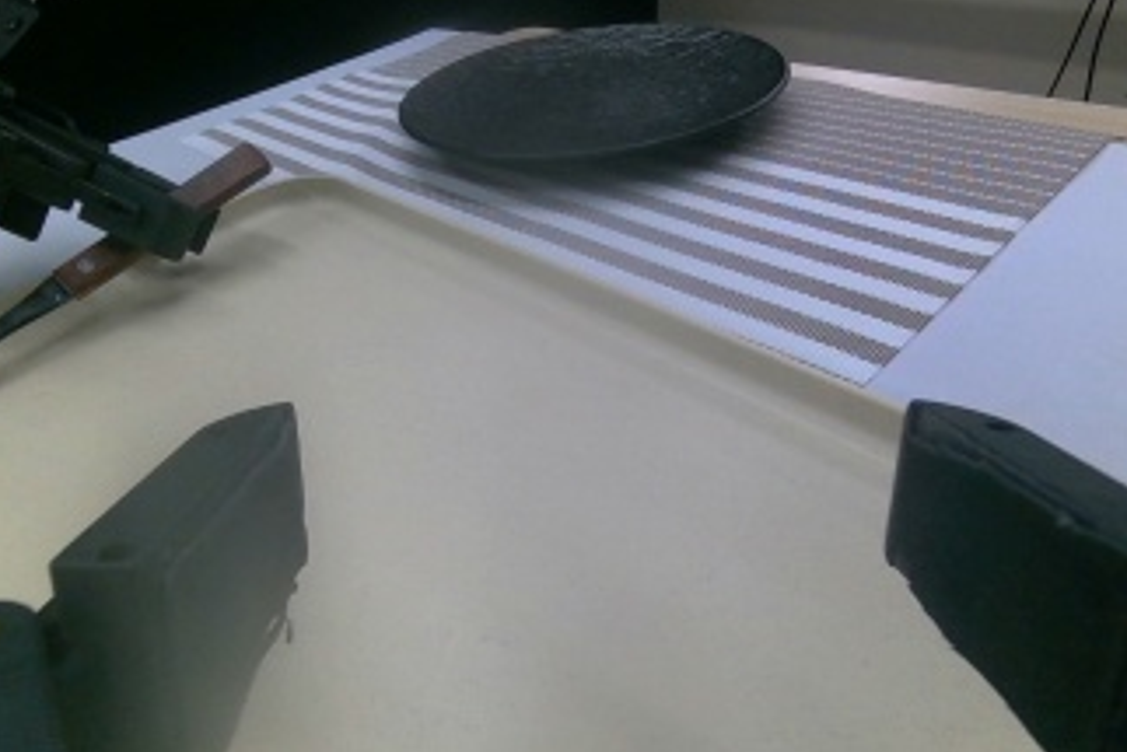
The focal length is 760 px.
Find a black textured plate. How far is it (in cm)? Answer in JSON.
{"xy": [582, 92], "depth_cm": 43.7}
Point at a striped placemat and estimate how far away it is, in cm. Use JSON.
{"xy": [803, 229], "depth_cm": 30.1}
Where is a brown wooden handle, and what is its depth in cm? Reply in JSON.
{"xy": [243, 166], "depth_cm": 32.7}
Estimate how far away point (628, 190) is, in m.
0.347
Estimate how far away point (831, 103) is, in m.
0.395
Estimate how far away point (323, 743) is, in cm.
15.9
